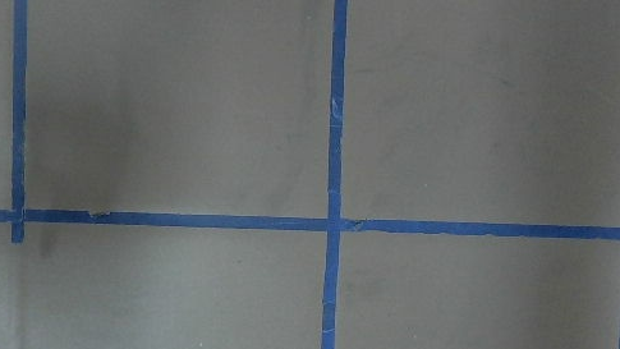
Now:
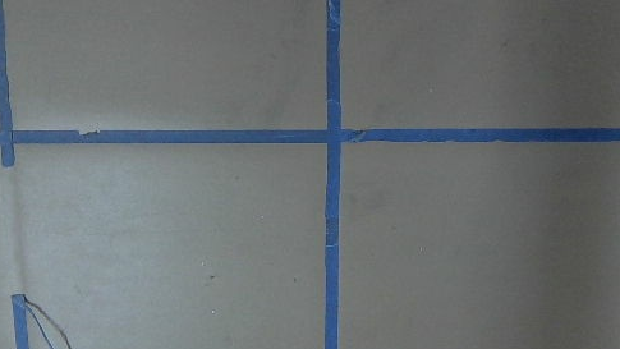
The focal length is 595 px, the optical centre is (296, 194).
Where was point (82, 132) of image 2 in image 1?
[92, 213]
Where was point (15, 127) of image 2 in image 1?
[28, 206]
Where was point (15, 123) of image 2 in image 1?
[28, 202]
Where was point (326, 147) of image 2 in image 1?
[326, 235]
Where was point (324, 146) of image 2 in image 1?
[323, 234]
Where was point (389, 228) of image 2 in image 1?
[384, 315]
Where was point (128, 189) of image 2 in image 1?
[132, 269]
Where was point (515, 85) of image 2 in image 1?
[505, 183]
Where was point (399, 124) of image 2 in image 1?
[396, 216]
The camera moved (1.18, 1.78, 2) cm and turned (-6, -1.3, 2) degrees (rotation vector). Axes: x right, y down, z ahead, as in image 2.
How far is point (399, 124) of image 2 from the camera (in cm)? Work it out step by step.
In image 1: (396, 216)
Lens distortion: small
Corrected for the turn = (396, 216) rotated by (6, 1.3, -2) degrees = (410, 150)
Disparity in y = 150 - 124 = 26 px
Pixels from centre = 150 - 194 = -44 px
Depth = (focal length * move down - pixels from centre * move ahead) / disparity = (595 * 1.78 - (-44) * 2) / 26 = (1059.1 - (-88)) / 26 = 1147.1 / 26 = 44.1 cm
